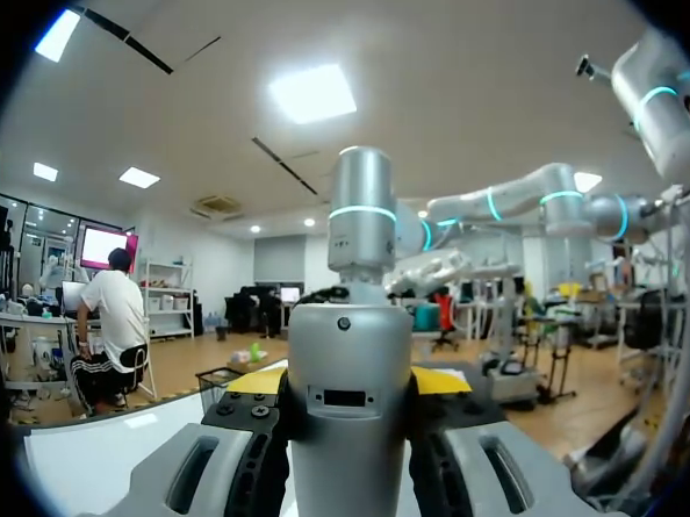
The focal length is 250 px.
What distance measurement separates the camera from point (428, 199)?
399.2 cm

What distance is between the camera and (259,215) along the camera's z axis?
4.807 metres

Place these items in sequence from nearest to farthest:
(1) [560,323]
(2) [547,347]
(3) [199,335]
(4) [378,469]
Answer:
1. (4) [378,469]
2. (1) [560,323]
3. (2) [547,347]
4. (3) [199,335]

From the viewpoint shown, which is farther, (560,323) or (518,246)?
(518,246)

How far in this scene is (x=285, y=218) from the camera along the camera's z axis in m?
4.912

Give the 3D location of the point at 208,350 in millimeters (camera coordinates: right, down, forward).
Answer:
(-2244, 1479, 3379)

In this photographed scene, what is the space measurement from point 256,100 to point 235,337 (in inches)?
172.88

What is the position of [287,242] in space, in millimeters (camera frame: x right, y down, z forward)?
(-1392, -395, 5847)

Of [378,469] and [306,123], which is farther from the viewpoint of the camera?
[306,123]

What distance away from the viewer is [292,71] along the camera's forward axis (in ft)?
4.837

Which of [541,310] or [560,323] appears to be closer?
[560,323]

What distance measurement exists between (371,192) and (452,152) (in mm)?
2842

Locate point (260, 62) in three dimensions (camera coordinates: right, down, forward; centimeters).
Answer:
(-64.6, -147.7, 132.9)

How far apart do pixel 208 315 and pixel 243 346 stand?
1.659m

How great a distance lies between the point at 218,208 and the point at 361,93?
11.808ft

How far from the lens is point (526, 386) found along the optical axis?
4.606ft

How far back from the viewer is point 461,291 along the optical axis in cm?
461.4

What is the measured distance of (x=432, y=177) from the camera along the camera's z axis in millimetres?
3259

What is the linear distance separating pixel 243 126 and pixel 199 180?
1.528 m

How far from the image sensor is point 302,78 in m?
1.509

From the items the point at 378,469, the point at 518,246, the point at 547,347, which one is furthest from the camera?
the point at 518,246

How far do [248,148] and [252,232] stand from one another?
3.358 m

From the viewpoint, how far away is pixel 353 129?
2293mm
